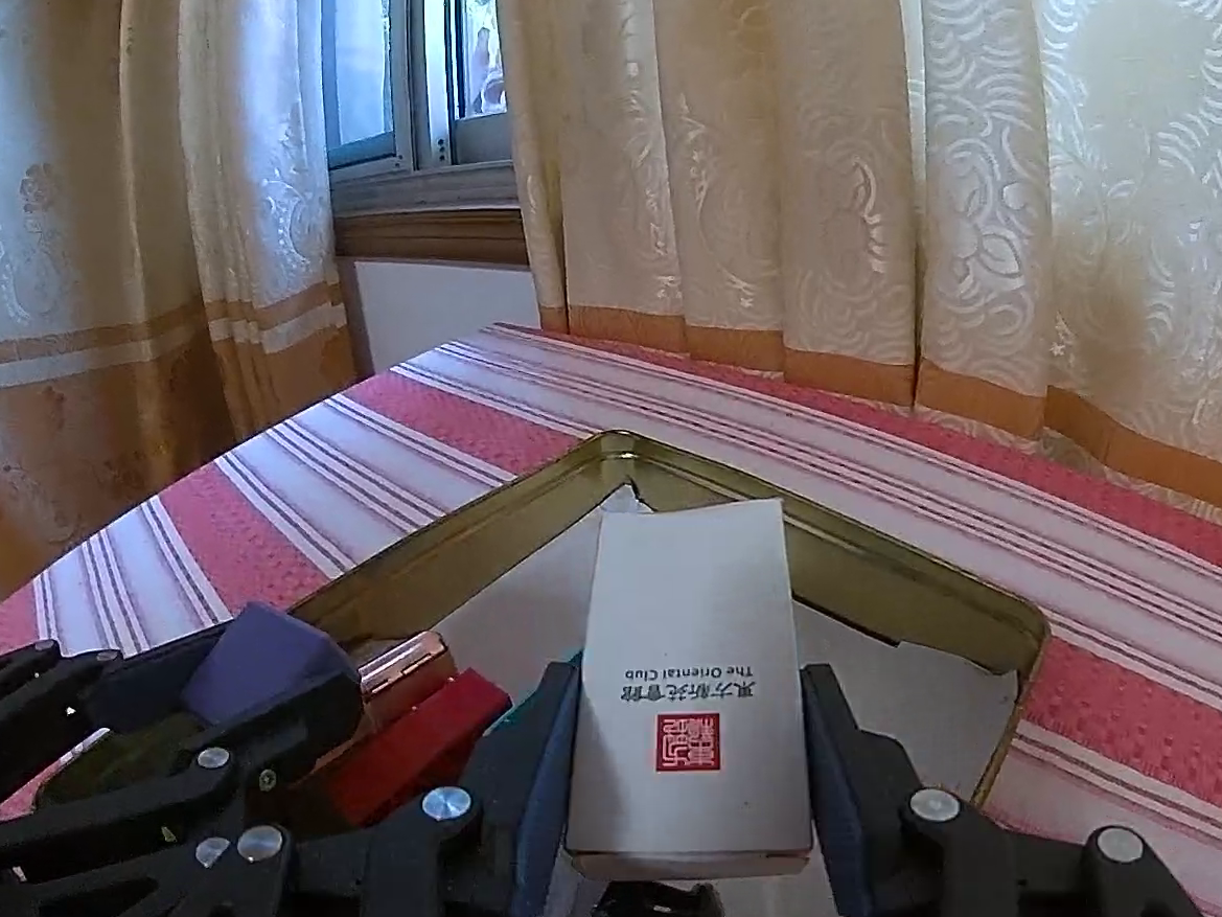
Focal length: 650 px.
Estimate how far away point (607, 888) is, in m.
0.117
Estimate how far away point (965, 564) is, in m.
0.285
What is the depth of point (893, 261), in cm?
35.9
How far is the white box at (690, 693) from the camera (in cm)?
11.6
